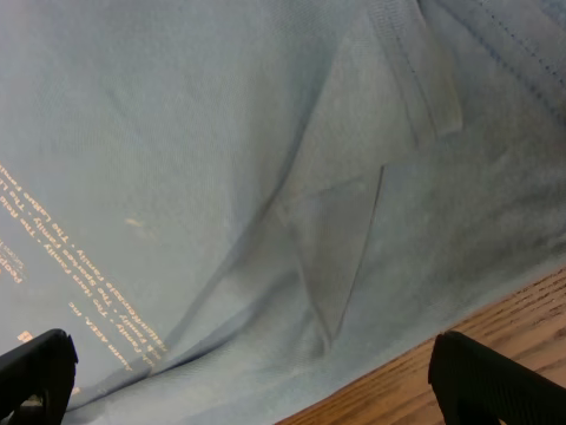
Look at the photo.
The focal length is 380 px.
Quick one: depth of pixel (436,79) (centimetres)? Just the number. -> 13.4
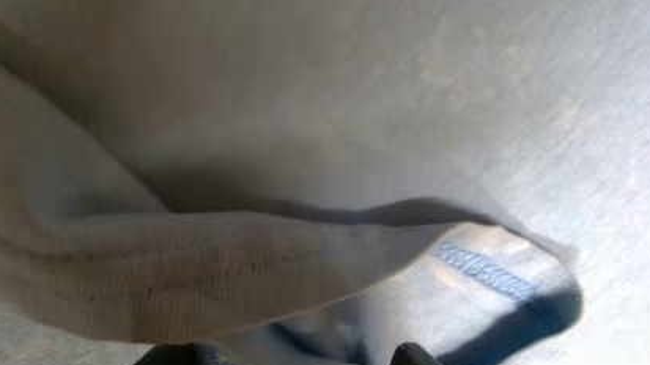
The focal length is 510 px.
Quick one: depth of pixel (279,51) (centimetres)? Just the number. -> 8.9
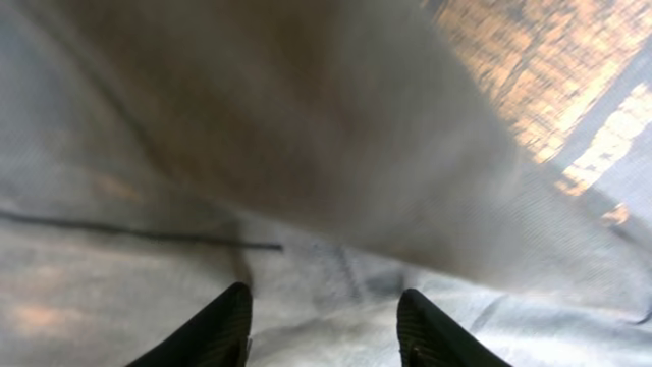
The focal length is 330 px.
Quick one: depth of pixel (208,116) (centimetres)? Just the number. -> 7.4
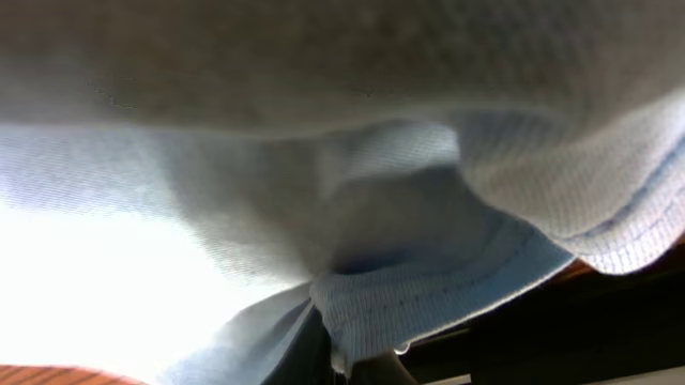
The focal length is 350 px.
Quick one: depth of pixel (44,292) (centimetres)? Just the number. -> 10.7
